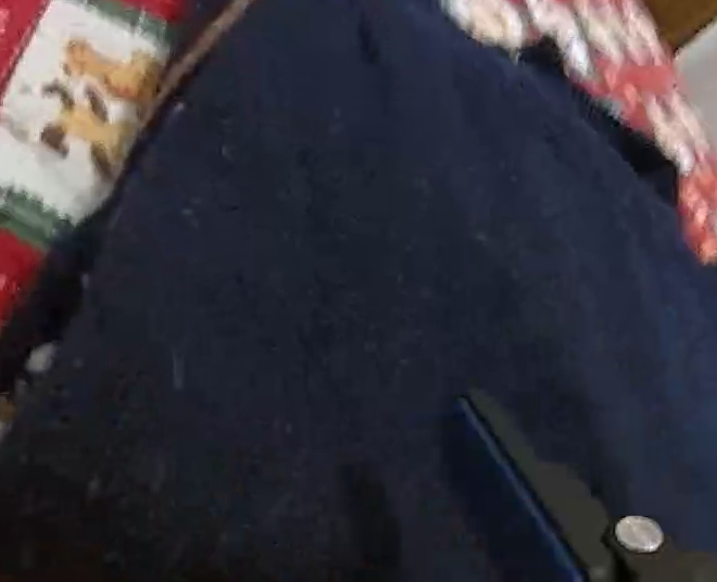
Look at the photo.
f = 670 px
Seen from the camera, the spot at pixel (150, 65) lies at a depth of 6.8 inches.
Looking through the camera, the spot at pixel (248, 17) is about 6.4 inches away.
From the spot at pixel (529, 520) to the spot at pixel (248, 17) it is 5.4 inches.
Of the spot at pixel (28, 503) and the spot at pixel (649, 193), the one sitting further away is the spot at pixel (649, 193).
